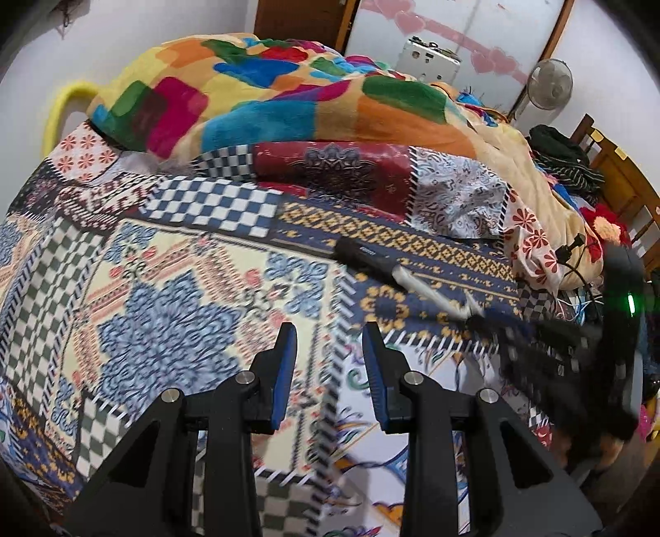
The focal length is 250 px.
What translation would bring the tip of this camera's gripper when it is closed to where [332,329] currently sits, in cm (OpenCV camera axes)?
(0.2, 1.3, 5.6)

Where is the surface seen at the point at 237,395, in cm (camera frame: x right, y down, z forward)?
(-2.9, 4.1, 6.9)

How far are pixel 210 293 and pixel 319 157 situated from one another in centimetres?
21.4

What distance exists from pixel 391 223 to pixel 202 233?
0.19 meters

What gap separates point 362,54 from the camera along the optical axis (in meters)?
1.33

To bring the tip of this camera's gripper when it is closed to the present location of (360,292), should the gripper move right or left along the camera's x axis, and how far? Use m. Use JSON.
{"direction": "right", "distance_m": 0.025}

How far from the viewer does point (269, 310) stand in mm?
185

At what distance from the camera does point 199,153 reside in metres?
0.32

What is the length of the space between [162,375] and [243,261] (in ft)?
0.37

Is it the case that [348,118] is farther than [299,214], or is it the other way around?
[348,118]

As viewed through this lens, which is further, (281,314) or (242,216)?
(242,216)

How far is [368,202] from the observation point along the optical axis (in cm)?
33.4

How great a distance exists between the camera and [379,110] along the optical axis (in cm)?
29.2

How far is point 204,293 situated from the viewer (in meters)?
0.18

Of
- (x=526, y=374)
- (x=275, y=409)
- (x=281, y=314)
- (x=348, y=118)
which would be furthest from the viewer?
(x=348, y=118)

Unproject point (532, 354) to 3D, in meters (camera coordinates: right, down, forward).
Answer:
(0.140, 0.061, 0.125)

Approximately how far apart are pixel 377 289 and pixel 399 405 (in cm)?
15.0

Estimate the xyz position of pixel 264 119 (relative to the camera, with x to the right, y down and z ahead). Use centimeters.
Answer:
(-9.0, -19.9, 29.5)

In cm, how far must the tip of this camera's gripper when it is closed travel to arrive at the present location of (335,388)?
6.1

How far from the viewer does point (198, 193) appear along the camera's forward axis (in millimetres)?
232

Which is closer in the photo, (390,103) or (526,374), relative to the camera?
(526,374)

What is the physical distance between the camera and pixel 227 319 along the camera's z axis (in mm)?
174

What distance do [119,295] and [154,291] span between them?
39mm

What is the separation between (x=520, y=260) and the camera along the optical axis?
10.63 inches

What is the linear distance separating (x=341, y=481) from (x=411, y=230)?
0.785 feet

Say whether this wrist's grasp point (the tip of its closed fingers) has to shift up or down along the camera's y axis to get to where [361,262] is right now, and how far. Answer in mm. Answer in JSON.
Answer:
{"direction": "up", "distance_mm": 37}

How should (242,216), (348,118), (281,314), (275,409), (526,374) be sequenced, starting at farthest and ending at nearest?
(348,118) > (242,216) > (281,314) > (526,374) > (275,409)
